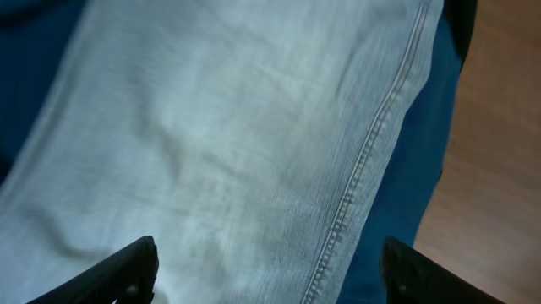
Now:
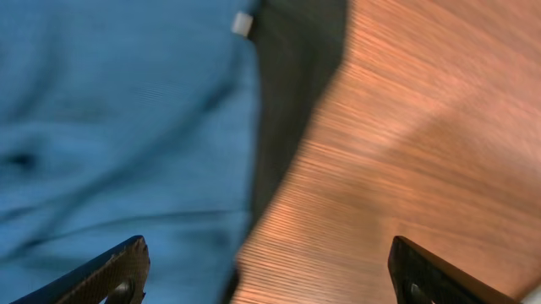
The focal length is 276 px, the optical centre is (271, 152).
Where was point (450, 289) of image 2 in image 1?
on the gripper
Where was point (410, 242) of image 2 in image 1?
on the gripper
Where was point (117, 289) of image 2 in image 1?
on the gripper
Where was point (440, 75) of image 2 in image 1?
out of view
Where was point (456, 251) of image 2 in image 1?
out of view
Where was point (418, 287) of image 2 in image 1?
on the gripper
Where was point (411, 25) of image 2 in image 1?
out of view
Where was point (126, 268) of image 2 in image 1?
on the gripper
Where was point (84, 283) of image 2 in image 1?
on the gripper
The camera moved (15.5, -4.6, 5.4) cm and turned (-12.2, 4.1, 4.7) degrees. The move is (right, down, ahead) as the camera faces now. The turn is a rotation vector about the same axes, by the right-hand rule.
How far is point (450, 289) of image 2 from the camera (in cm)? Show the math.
In image 1: it moves with the camera, so can't triangulate
Depth ≈ 6.4 cm
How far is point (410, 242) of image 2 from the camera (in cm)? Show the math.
In image 1: it moves with the camera, so can't triangulate
Depth ≈ 8.5 cm
